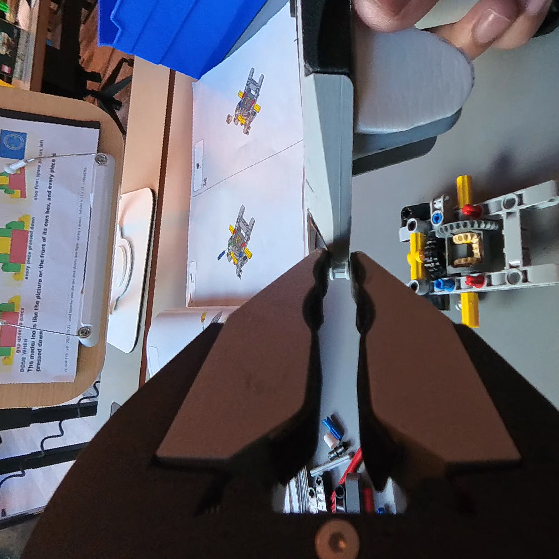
Query: Please tell me the depth of point <206, 261> as seen from the camera.
Result: Roughly 385 mm
Query: Estimate the distance between the camera and point <243, 40>.
Result: Roughly 384 mm
Query: What's the z-distance of point <29, 522> from the camera?
Result: Roughly 413 mm
